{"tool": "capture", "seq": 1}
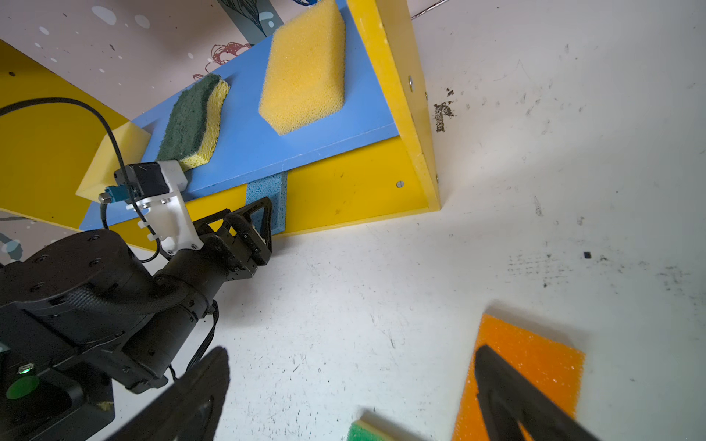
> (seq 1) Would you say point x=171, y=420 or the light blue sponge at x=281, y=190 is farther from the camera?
light blue sponge at x=281, y=190
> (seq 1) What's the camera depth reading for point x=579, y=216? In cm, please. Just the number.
22.6
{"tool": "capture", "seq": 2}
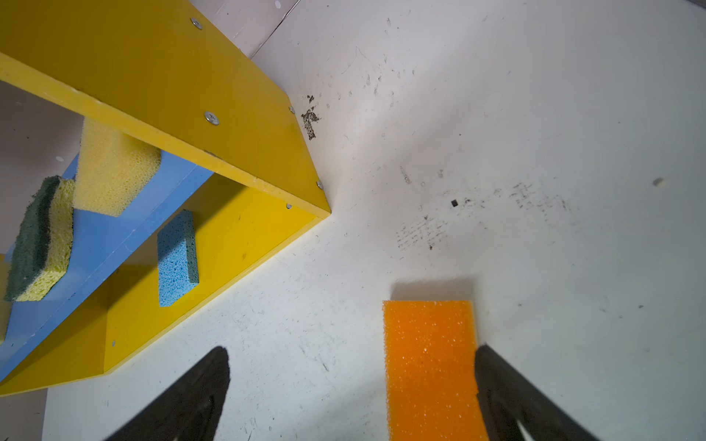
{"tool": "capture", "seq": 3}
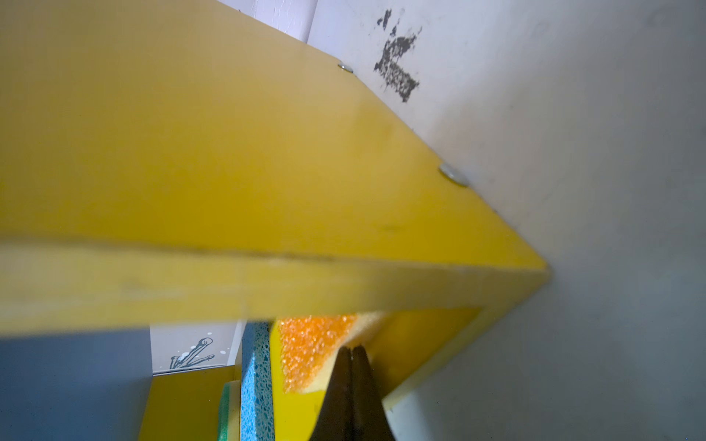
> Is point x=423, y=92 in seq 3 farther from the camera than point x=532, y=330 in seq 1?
No
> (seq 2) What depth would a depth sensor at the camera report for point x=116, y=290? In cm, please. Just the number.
47.1
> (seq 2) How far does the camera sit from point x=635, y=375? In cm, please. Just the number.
14.6
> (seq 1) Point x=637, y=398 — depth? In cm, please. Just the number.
17.4
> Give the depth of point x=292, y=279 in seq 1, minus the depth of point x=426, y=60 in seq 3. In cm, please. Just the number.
23.5
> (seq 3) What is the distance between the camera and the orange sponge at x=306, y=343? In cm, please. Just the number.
10.3
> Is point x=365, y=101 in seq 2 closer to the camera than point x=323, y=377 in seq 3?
No
